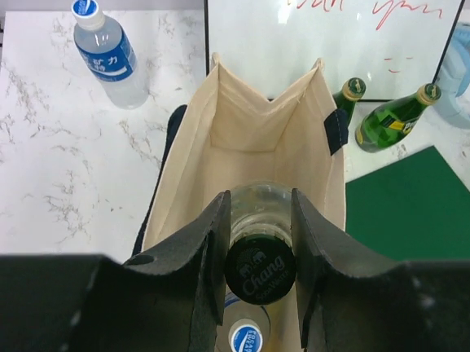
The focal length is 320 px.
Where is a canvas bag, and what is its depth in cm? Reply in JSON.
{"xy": [238, 138], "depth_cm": 44.3}
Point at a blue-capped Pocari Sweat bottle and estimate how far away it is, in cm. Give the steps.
Location: (106, 50)
Opposite edges: (86, 63), (129, 42)
Size in the image = sqrt((129 - 86)^2 + (63 - 42)^2) = 48 px
Real size ≈ 6.2 cm
Depth = focal length * real size / size in the image = 320 * 6.2 / 48 = 41.3 cm
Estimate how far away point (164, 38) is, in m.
0.595
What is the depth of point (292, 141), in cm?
46.1
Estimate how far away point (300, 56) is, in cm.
52.8
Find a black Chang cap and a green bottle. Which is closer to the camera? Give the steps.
Black Chang cap: at (259, 266), depth ≈ 10.7 cm
Green bottle: at (389, 123), depth ≈ 49.1 cm
Compare the depths: 10.7 < 49.1
Answer: black Chang cap
